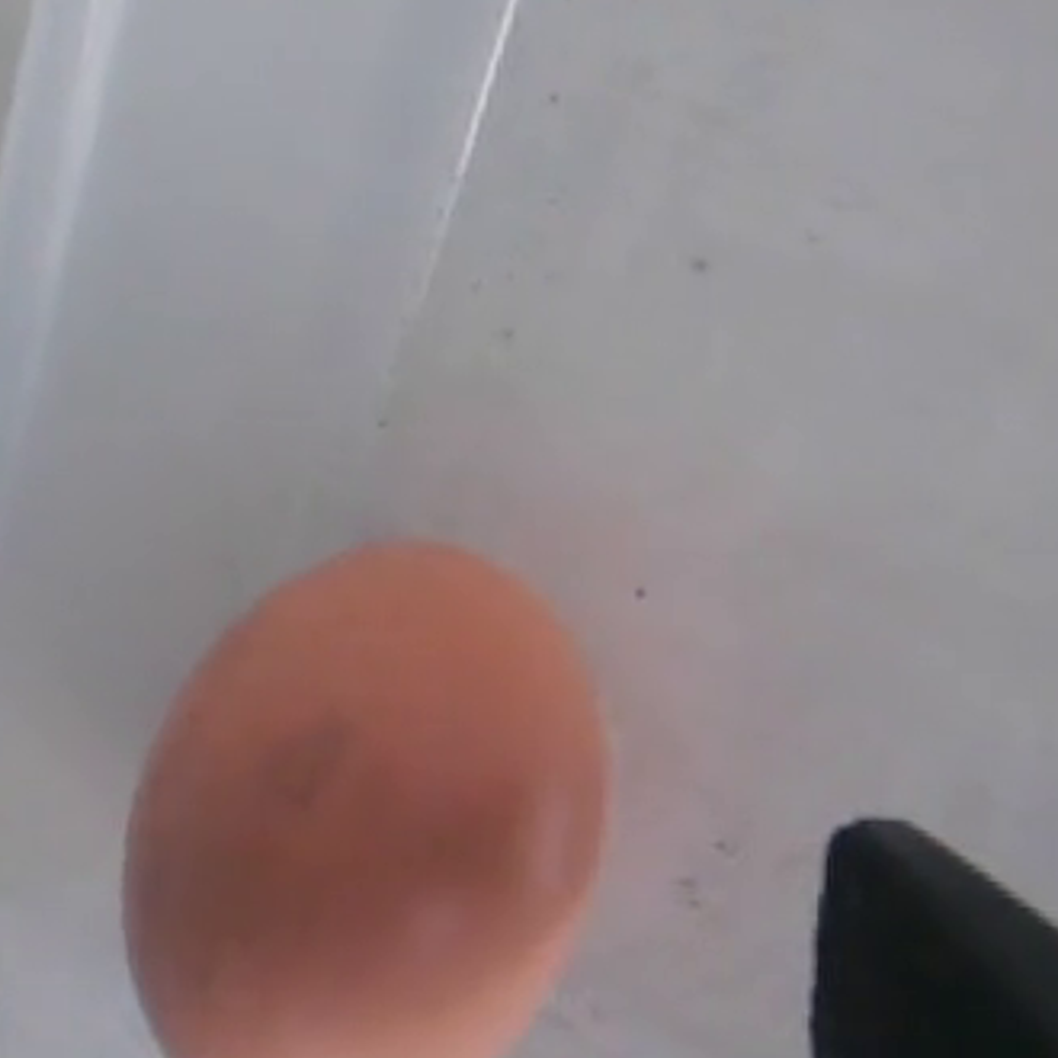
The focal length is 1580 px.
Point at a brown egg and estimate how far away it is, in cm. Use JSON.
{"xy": [363, 838], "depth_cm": 13.0}
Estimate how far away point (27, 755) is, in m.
0.204
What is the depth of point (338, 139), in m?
0.167
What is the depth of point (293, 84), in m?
0.169
